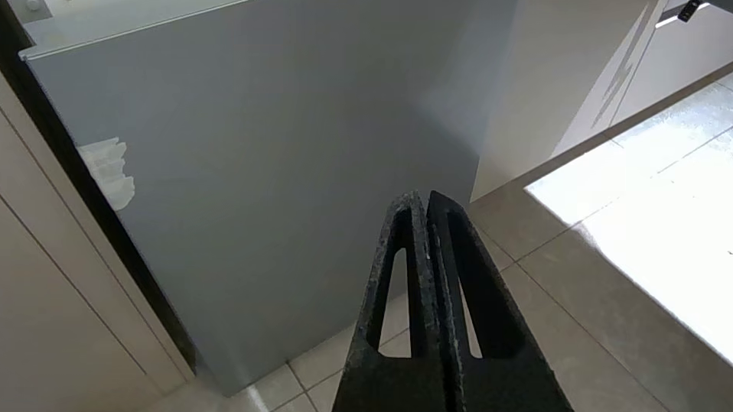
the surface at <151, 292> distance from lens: 81.0 cm
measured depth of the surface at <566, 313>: 112.8 cm
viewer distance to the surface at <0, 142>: 53.3 cm
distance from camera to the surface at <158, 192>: 57.3 cm
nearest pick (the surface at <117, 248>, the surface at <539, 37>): the surface at <117, 248>
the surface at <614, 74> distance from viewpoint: 120.8 cm
